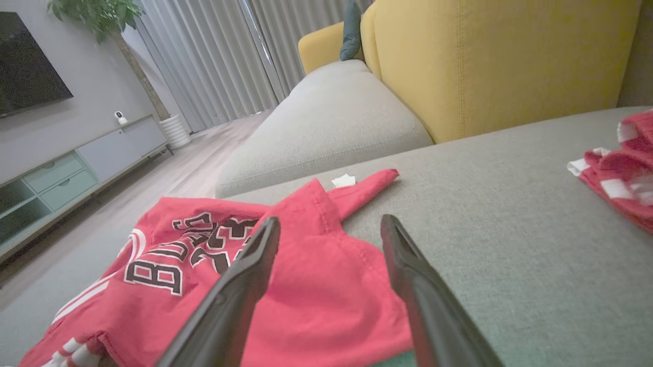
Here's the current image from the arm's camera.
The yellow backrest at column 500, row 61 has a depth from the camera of 15.6 in.
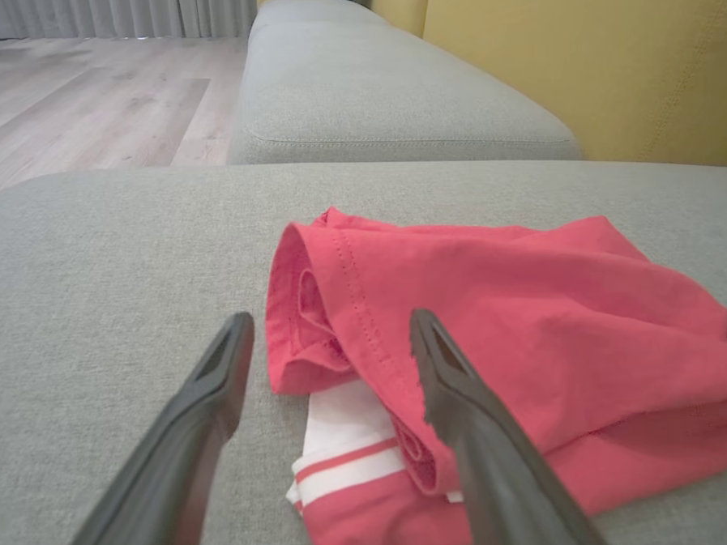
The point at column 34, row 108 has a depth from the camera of 61.0 in.
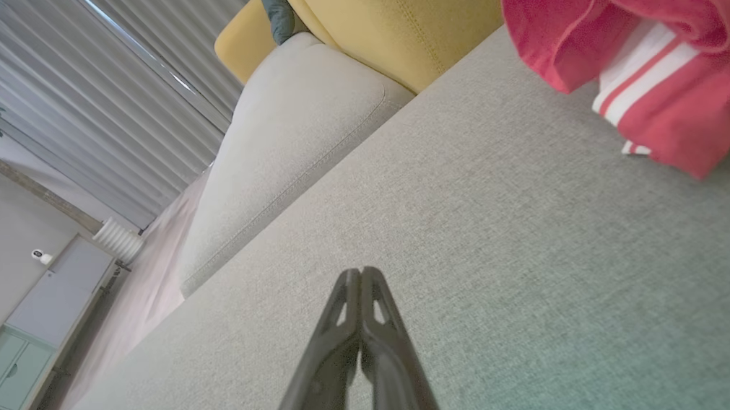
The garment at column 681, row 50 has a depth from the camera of 5.2 in.
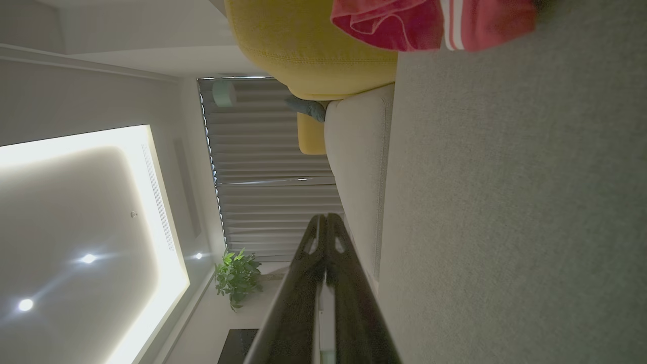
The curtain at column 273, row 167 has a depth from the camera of 150.6 in.
